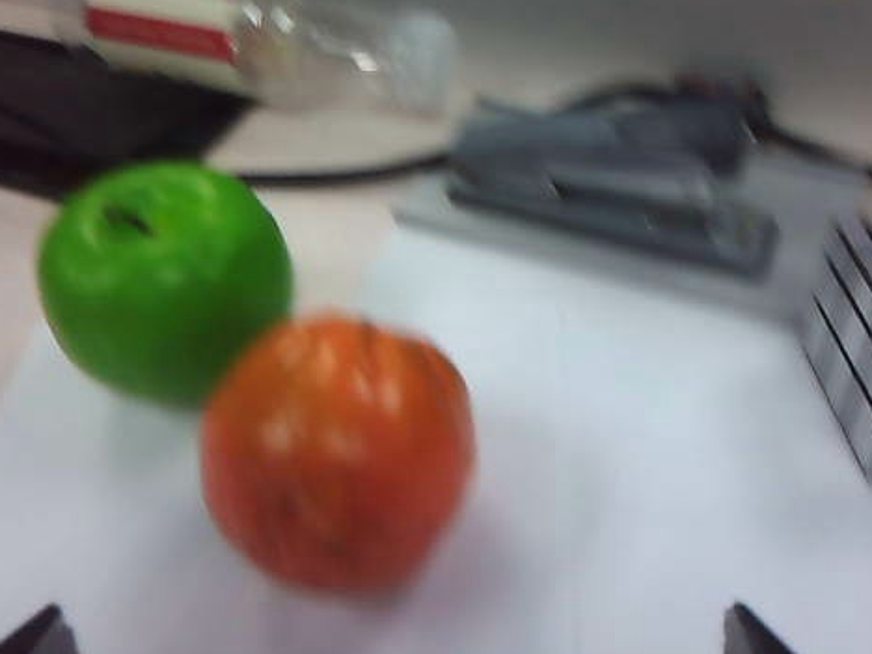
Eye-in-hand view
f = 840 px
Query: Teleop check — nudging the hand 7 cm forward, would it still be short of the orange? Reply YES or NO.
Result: YES
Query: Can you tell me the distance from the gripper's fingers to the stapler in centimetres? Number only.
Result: 26.5
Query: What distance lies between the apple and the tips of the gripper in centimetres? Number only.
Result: 19.5
